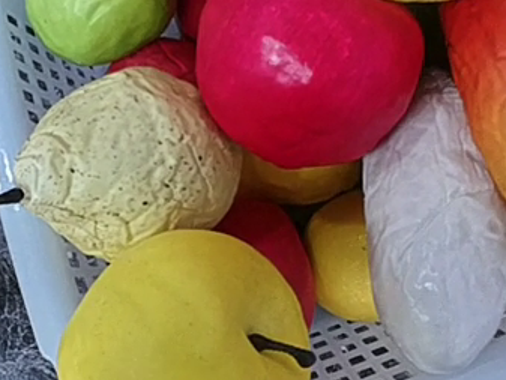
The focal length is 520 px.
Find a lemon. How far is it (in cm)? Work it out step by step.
Position in the image: (335, 229)
Opposite edges: (332, 201), (347, 318)
Apparent span = sqrt((347 - 332)^2 + (318 - 201)^2) = 118 px
Physical span ≈ 5.2 cm
Depth = focal length * physical span / apparent span = 520 * 5.2 / 118 = 22.9 cm
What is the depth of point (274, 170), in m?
0.208
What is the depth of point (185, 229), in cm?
15.4
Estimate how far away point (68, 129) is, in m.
0.156
